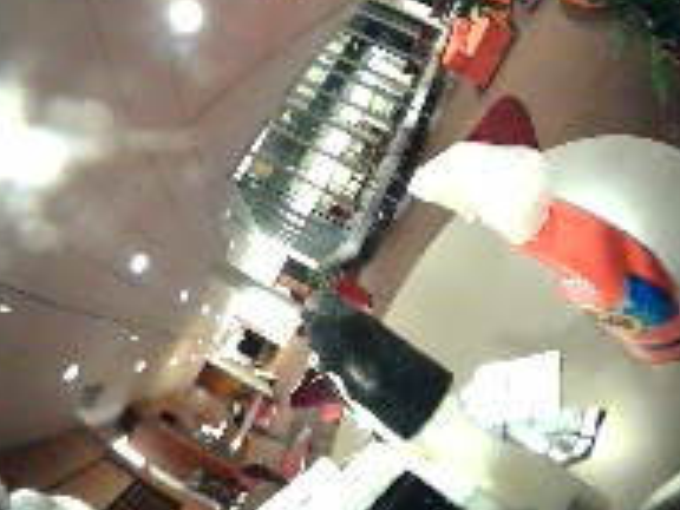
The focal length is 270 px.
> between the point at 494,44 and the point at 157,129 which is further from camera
The point at 494,44.
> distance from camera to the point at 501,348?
0.38 metres.
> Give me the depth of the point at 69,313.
2.10 metres.
